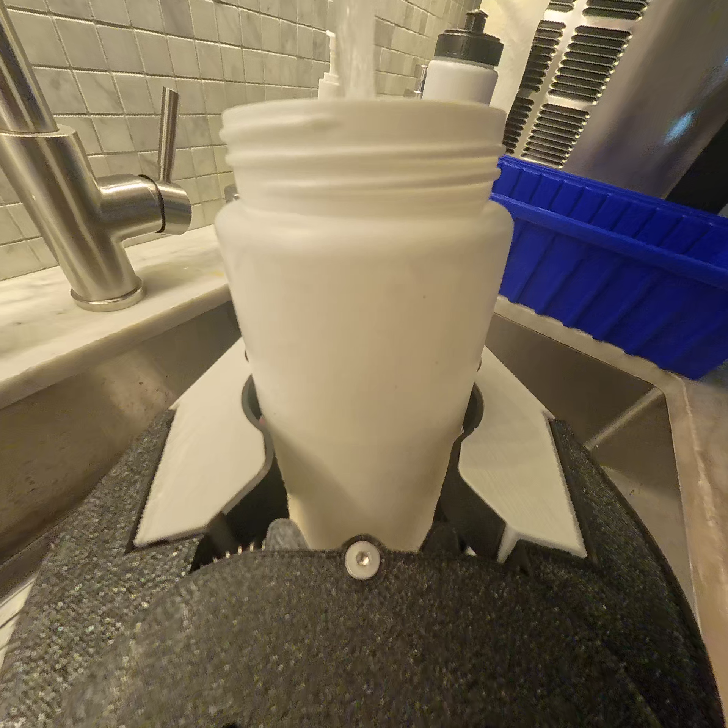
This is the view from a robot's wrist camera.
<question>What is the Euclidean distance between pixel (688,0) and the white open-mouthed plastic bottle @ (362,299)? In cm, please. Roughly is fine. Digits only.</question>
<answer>92</answer>
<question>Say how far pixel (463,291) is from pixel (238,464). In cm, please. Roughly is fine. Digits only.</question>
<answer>6</answer>
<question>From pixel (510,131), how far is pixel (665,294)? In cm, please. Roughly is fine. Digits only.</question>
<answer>67</answer>
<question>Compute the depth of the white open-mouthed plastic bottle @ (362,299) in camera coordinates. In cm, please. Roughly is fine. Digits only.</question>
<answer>5</answer>
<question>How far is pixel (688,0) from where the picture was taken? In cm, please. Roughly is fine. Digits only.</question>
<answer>51</answer>
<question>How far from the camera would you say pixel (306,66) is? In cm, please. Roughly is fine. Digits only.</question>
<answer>39</answer>
